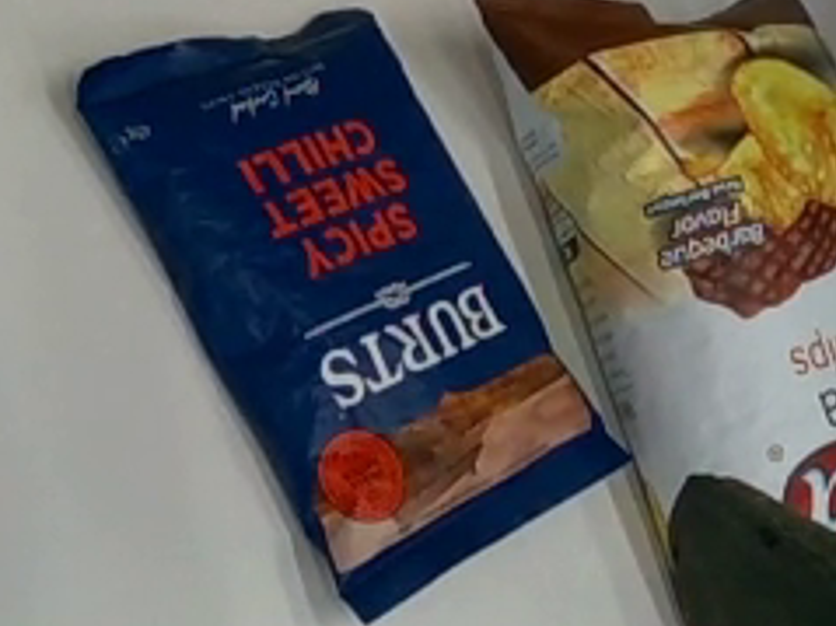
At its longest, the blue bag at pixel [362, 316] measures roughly 20 cm.
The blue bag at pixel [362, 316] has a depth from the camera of 44 cm.
